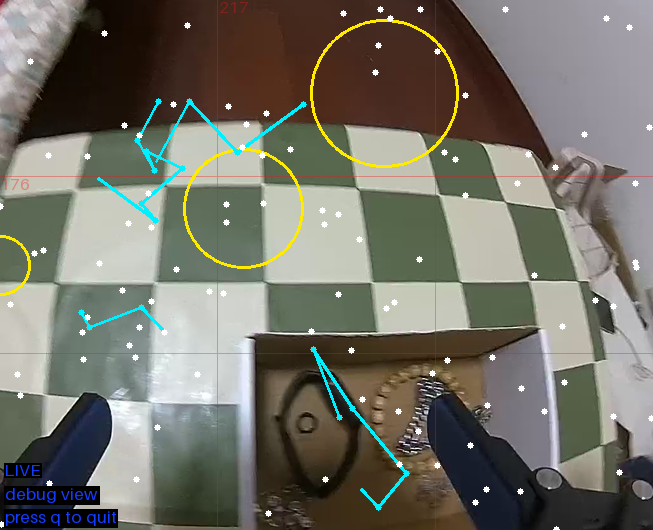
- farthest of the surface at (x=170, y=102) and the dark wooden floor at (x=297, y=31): the dark wooden floor at (x=297, y=31)
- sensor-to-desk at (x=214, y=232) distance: 26.9 cm
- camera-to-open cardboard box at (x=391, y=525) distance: 21.5 cm
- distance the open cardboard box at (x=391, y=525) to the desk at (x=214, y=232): 24.0 cm
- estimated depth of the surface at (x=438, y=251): 30.4 cm
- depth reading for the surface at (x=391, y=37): 120.1 cm
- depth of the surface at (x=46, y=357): 20.6 cm
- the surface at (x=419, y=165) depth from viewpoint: 33.8 cm
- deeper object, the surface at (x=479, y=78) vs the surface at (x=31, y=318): the surface at (x=479, y=78)
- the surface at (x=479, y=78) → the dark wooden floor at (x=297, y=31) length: 66.5 cm
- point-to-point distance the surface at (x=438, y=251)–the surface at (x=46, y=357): 30.2 cm
